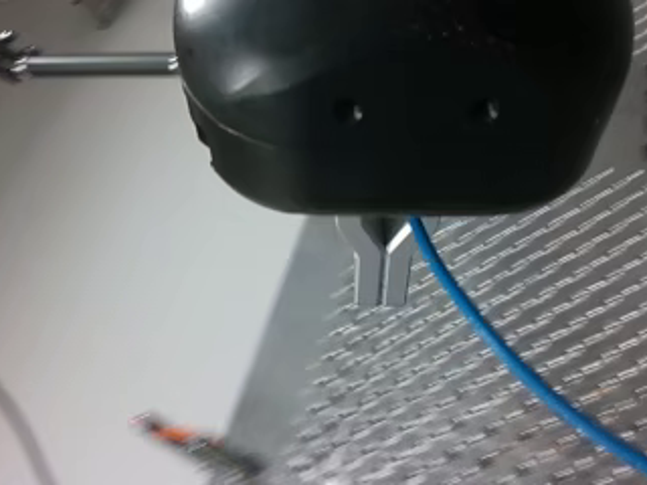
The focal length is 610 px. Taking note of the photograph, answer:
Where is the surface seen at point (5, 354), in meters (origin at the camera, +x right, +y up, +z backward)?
(-0.744, -0.263, -1.451)

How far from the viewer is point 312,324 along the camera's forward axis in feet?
1.464

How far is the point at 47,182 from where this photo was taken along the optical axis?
179.5 centimetres

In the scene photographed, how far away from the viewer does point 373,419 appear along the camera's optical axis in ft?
1.282

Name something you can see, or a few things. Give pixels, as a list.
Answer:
- blue cable (512, 362)

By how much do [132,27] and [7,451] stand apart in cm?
146.7

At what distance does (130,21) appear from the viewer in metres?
2.191

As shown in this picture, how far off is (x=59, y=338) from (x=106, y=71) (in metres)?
0.839

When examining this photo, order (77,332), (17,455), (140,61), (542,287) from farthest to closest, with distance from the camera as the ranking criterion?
(77,332), (17,455), (140,61), (542,287)

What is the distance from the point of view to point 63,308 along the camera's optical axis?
148.6cm

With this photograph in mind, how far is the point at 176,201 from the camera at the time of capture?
1611 mm

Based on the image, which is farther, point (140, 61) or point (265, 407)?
point (140, 61)

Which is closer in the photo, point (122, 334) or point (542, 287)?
point (542, 287)

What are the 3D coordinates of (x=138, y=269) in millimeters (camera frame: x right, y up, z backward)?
(-446, -66, -1493)

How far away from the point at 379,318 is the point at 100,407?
1033 millimetres

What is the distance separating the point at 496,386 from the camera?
0.380 metres

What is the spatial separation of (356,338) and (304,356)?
40mm

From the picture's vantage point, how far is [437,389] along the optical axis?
390 millimetres
